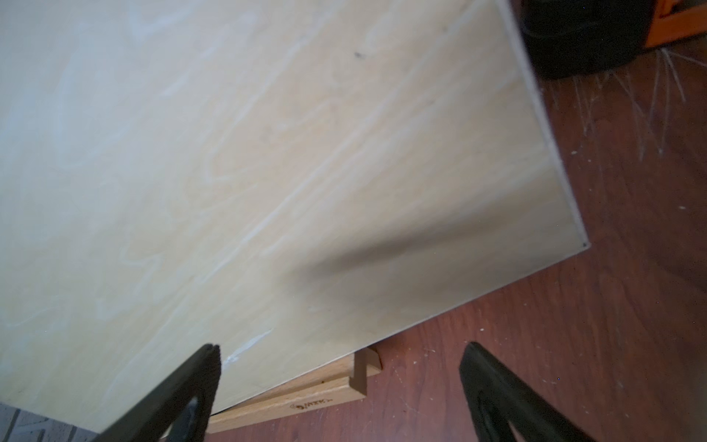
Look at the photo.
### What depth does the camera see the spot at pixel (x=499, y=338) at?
About 0.162 m.

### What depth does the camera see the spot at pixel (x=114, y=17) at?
About 0.067 m.

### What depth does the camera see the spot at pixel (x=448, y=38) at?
About 0.066 m.

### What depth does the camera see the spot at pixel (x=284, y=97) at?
About 0.077 m.

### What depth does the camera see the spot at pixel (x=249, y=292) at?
About 0.132 m.

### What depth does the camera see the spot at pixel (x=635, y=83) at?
About 0.154 m.

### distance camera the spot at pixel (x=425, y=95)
About 0.075 m.

